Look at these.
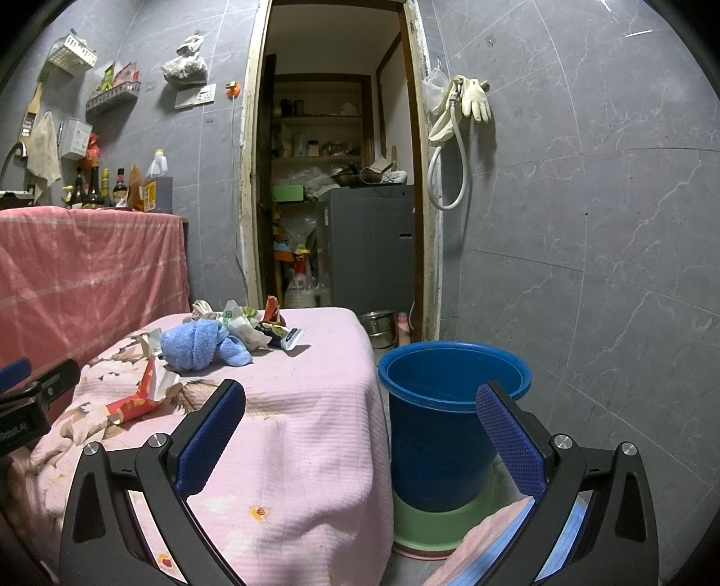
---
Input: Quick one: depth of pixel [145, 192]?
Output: 66.4 cm.
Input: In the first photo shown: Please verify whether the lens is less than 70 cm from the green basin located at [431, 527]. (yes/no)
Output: Yes.
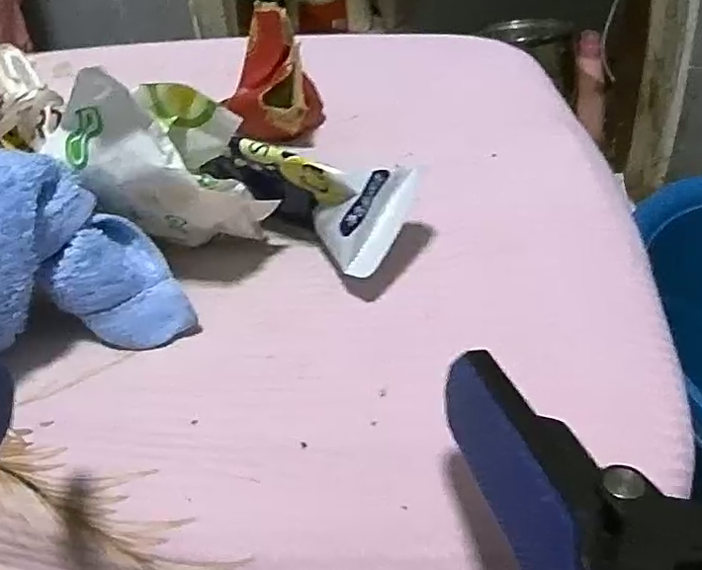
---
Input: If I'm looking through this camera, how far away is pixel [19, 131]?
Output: 20.4 cm.
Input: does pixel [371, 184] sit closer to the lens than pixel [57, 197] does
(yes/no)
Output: No.
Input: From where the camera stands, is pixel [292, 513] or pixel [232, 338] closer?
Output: Pixel [292, 513].
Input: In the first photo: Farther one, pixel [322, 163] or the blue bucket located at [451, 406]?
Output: Pixel [322, 163].
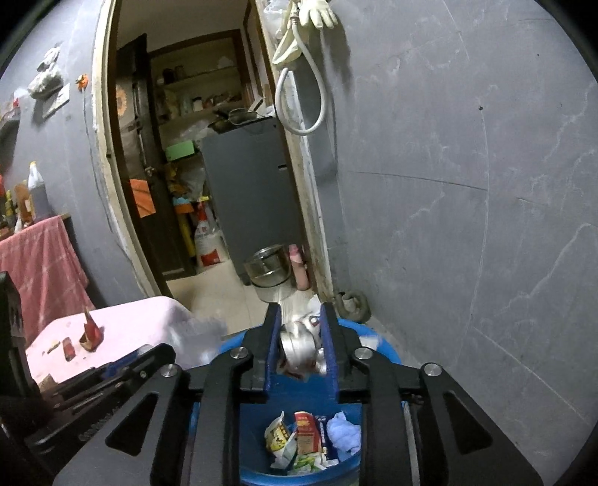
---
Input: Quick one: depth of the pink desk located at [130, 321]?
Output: 29.2 cm.
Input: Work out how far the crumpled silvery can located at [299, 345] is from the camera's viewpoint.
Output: 10.3 cm.
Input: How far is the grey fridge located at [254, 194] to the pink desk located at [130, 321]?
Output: 95.1 cm.
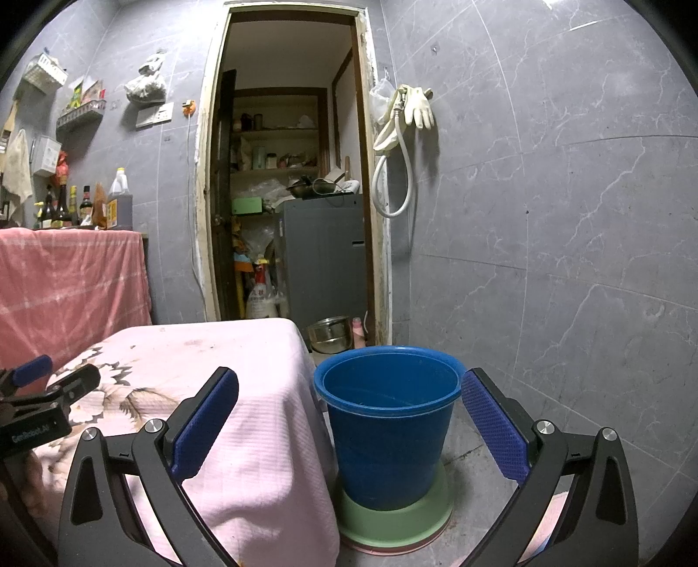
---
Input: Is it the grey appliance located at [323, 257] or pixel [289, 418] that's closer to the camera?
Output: Pixel [289, 418].
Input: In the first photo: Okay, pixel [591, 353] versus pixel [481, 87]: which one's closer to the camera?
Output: Pixel [591, 353].
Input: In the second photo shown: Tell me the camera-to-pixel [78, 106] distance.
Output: 16.3 cm.
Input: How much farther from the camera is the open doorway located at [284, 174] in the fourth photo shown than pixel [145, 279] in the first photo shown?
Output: 156.9 cm.
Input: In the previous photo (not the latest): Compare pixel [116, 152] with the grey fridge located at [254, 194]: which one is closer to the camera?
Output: Pixel [116, 152].
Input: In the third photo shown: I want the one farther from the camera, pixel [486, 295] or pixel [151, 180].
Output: Pixel [151, 180].
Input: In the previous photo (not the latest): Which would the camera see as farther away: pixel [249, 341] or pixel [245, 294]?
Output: Pixel [245, 294].
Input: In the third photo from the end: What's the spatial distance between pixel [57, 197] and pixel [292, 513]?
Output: 10.9 cm.
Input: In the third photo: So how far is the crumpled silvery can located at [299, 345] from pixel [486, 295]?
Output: 44.4 cm.
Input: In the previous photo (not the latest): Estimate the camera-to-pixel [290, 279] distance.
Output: 112.9 cm.
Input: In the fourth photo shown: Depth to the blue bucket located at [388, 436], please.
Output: 33.9 cm.
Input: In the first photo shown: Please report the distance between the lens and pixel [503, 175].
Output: 75.2 cm.
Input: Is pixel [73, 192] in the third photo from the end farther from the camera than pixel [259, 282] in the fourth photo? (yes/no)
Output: No.
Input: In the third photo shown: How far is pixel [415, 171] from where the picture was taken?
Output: 45.5 cm.
